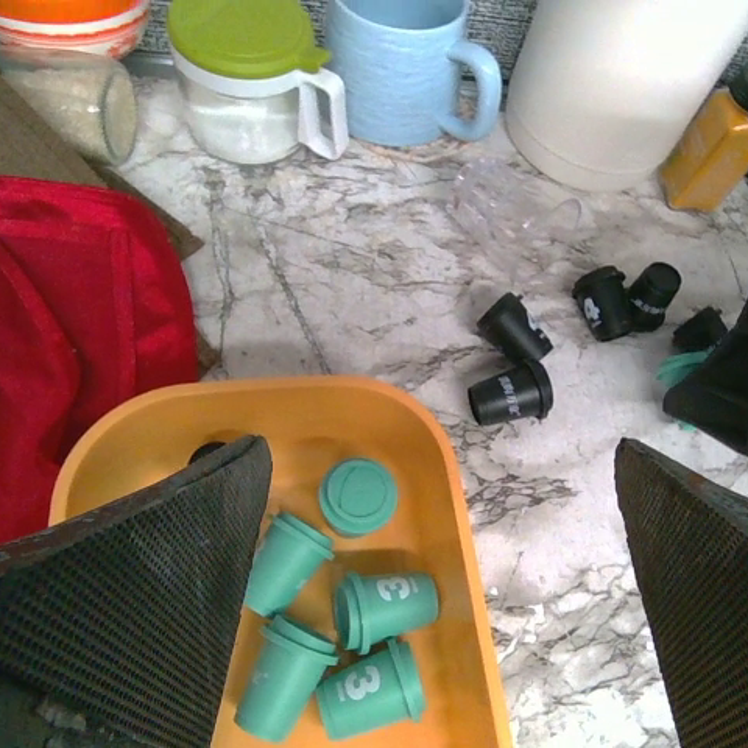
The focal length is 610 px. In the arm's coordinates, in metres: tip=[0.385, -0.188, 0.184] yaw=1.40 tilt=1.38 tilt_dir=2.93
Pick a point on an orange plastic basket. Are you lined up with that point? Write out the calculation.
Orange plastic basket: pixel (317, 421)
Spot straight below the gripper: (362, 570)
Offset right in the picture ≈ -0.028 m
Offset up in the picture ≈ 0.072 m
Picture right, in the arm's axes = (cos(yaw), sin(yaw)) = (cos(1.40), sin(1.40)) = (0.170, 0.985)
Picture up, in the arm's axes = (-sin(yaw), cos(yaw)) = (-0.985, 0.170)
Move = offset right * picture right + offset up * picture up = -0.028 * (0.170, 0.985) + 0.072 * (-0.985, 0.170) = (-0.076, -0.015) m
Goal = tip + move = (0.385, -0.188) + (-0.076, -0.015) = (0.309, -0.203) m
Length of the move = sqrt((-0.076)^2 + (-0.015)^2) = 0.077 m
Lined up (within 0.02 m)? 0.077 >= 0.02, so no
